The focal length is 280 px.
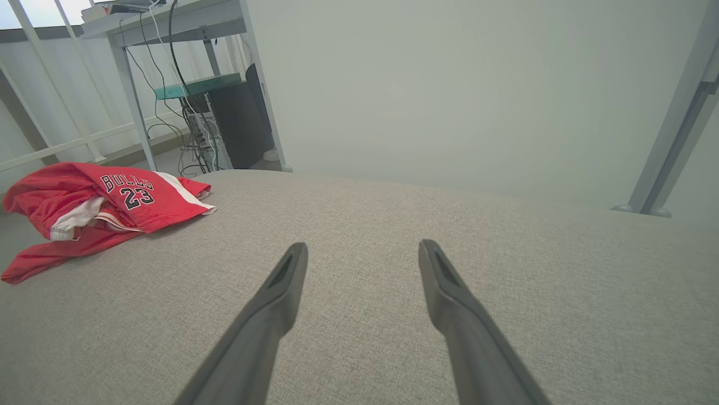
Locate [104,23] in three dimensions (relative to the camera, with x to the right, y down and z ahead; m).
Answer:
(-0.980, -0.786, 1.015)

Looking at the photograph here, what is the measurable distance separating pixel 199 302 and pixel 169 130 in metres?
2.871

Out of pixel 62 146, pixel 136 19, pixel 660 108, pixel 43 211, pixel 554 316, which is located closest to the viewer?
pixel 554 316

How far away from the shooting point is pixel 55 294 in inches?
12.64

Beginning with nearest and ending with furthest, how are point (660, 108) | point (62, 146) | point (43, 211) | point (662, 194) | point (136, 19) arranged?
point (43, 211) → point (660, 108) → point (662, 194) → point (136, 19) → point (62, 146)

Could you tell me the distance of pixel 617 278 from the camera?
0.801 ft

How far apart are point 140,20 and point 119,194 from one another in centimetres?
104.3

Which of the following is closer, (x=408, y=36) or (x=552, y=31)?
(x=552, y=31)

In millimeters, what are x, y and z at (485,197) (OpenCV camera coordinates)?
(188, -42, 406)

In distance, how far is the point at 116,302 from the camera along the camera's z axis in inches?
11.51

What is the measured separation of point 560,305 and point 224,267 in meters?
0.329

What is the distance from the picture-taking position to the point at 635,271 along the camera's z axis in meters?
0.250

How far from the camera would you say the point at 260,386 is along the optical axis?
6.4 centimetres

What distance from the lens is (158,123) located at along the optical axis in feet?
7.902

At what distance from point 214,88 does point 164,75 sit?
4.437 ft

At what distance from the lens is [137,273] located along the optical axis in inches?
12.78

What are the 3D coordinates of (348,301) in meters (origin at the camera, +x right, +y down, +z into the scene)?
(-0.008, 0.068, 0.250)

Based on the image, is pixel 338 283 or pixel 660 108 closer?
pixel 338 283

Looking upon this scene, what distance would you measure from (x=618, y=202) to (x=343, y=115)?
0.697 meters

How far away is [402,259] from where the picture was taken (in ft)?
0.949

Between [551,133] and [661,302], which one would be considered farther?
[551,133]

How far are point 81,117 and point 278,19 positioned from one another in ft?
7.238

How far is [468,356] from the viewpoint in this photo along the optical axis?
0.066 meters
